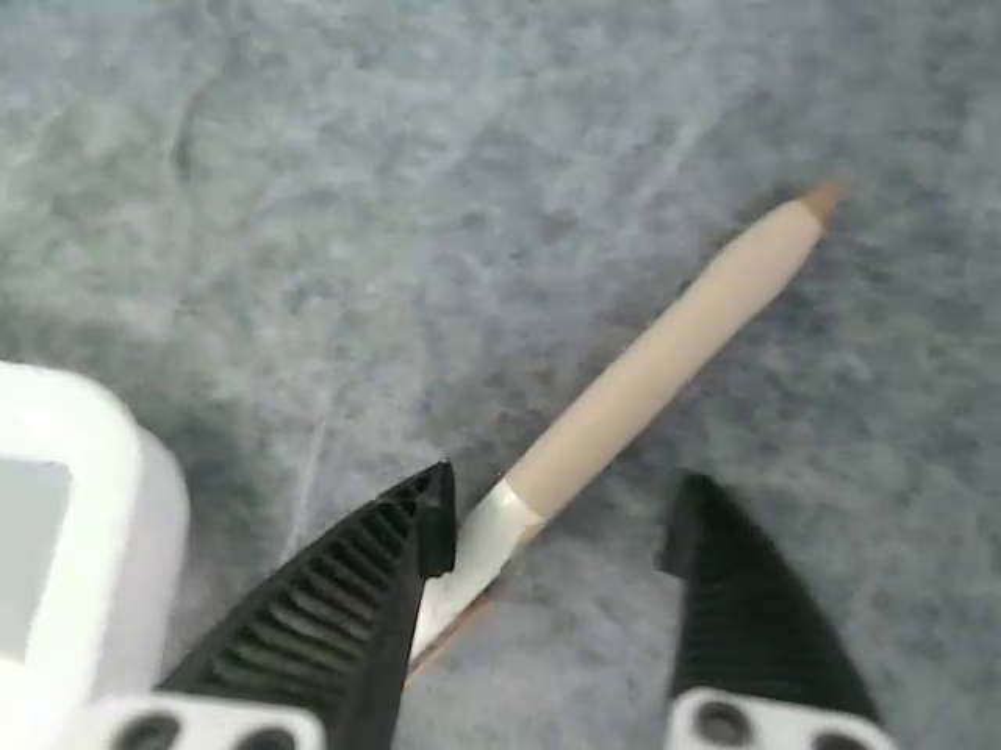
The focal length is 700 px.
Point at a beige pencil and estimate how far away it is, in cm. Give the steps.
Location: (659, 367)
Edge pixels: (585, 390), (634, 436)
Apparent span = √((634 - 585)² + (436 - 390)²) = 67 px
Actual span ≈ 1.4 cm
Distance = focal length × actual span / apparent span = 700 × 1.4 / 67 = 14.6 cm
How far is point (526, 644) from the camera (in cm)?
16.3
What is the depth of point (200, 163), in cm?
17.6
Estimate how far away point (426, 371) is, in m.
0.170
